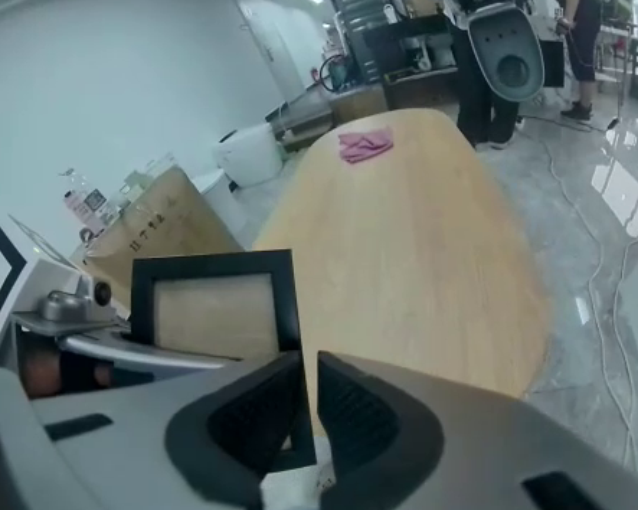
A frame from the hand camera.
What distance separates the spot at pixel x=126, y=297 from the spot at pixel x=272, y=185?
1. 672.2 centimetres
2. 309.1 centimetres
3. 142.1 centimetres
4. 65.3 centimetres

3. 142.1 centimetres

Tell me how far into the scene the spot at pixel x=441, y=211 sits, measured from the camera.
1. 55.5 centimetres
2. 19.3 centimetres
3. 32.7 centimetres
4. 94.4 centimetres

3. 32.7 centimetres

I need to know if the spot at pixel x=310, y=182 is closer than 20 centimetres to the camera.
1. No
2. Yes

1. No

